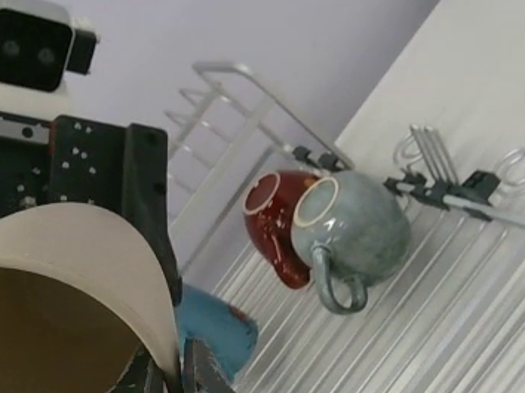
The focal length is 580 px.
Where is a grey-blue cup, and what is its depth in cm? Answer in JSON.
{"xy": [350, 232], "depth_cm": 48.3}
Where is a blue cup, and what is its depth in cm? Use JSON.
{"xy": [209, 321], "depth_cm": 60.3}
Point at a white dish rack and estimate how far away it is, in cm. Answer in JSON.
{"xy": [420, 383], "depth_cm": 48.9}
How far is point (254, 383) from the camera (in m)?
0.665
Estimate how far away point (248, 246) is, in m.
0.830
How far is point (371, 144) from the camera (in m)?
0.735
